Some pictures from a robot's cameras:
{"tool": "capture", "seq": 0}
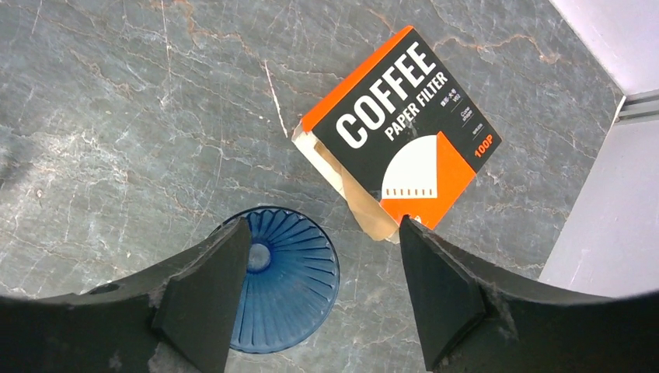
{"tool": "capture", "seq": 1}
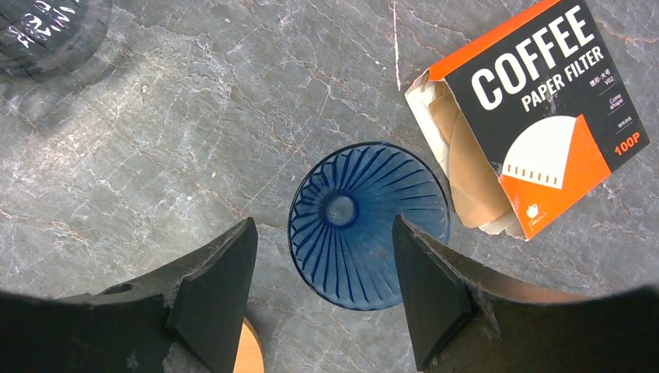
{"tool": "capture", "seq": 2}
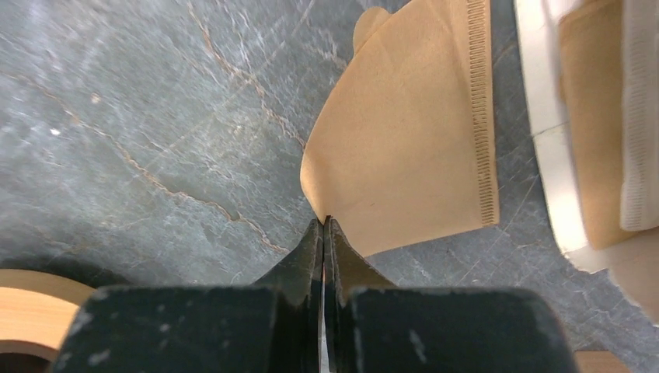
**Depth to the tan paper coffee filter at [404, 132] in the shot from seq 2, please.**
5.9 inches

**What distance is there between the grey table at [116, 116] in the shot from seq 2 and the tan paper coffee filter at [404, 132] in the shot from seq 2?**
4.8 inches

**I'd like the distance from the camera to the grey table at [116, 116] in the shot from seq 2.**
5.5 inches

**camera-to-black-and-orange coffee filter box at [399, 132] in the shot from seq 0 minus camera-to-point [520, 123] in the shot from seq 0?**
-4.7 inches

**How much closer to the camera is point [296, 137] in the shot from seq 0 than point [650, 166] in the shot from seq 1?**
1.8 inches

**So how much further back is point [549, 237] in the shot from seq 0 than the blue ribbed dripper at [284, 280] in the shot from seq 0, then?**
5.6 inches

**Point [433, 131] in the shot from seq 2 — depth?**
5.9 inches

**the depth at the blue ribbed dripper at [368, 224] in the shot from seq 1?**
9.8 inches

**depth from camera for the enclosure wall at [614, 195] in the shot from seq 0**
16.9 inches

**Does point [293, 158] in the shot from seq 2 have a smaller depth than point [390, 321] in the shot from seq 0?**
Yes

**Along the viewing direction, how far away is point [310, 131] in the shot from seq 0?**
9.7 inches

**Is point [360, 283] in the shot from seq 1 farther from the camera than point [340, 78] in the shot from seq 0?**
No

